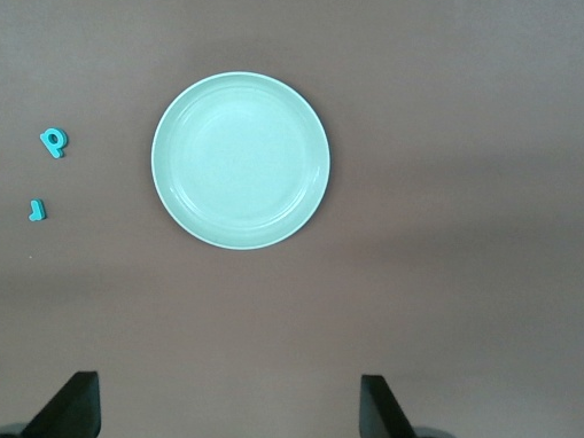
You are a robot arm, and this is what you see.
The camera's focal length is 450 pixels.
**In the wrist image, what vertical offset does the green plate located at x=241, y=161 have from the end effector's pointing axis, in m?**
up by 0.090 metres

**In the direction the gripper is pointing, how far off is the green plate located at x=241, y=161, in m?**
0.362 metres

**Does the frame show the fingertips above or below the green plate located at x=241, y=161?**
below

